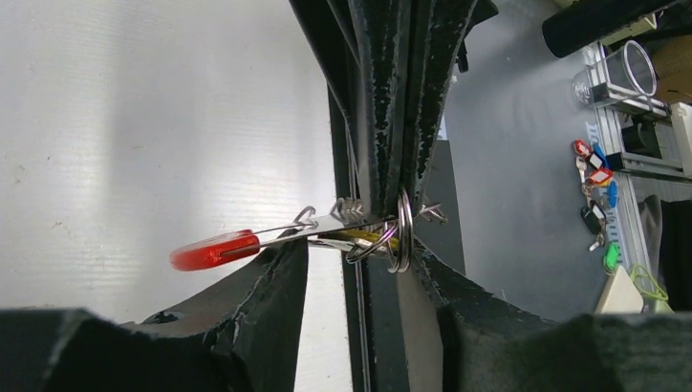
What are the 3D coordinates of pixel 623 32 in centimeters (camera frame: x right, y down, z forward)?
(48.1, -28.4, 69.6)

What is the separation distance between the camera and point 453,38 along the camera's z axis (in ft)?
0.270

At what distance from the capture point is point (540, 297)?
0.523 meters

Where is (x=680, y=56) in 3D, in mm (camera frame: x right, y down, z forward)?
(2399, -998, 2875)

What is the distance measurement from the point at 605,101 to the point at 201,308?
2.639ft

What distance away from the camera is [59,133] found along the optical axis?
0.287m

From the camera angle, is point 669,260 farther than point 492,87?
Yes

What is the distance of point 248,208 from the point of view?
346 millimetres

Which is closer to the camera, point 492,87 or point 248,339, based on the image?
point 248,339

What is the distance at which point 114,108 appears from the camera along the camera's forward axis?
308 millimetres

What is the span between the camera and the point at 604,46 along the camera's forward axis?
0.758 metres

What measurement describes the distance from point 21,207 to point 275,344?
262 millimetres

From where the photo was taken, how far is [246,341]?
0.068m

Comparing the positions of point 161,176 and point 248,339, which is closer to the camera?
point 248,339

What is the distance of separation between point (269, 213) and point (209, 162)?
0.210ft

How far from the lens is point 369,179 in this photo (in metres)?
0.098

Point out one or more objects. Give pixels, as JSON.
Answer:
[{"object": "tiny yellow-headed silver key", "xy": [368, 235]}]

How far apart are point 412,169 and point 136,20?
0.325 meters
